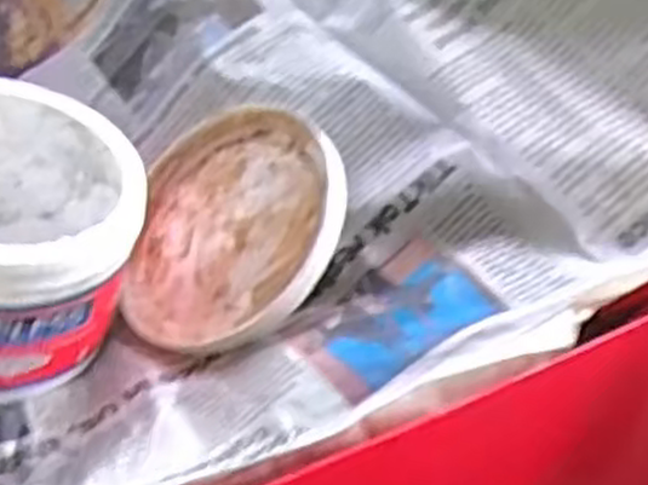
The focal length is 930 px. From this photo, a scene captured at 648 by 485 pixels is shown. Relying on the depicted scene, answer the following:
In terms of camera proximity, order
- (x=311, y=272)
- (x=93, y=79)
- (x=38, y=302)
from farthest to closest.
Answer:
(x=93, y=79) > (x=311, y=272) > (x=38, y=302)

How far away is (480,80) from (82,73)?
198mm

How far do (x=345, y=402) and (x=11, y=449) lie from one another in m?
0.126

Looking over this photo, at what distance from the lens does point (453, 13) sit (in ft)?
1.323

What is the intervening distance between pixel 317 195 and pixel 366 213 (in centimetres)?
2.4

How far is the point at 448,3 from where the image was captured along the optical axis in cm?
40.5

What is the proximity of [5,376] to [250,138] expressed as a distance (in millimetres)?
141

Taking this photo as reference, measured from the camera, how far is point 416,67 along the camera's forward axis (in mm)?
392

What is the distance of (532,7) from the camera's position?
0.392 metres

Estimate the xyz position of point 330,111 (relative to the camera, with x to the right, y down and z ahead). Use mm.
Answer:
(3, -56, 395)

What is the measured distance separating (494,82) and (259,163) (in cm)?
10.2

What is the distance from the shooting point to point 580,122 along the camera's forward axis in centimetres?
36.8

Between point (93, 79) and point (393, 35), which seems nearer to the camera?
point (393, 35)

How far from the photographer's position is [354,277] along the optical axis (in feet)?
1.198

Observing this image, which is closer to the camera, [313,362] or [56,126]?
[313,362]

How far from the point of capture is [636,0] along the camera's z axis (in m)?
0.380

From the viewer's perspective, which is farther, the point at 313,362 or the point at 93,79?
the point at 93,79

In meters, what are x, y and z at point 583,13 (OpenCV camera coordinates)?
(0.108, -0.095, 0.386)

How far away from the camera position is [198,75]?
16.54 inches

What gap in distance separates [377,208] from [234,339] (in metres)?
0.077

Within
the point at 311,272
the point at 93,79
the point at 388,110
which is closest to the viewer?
the point at 311,272

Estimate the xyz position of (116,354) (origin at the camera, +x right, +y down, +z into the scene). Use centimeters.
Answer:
(-8.3, 4.5, 37.2)

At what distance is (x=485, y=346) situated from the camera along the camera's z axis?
1.013 feet
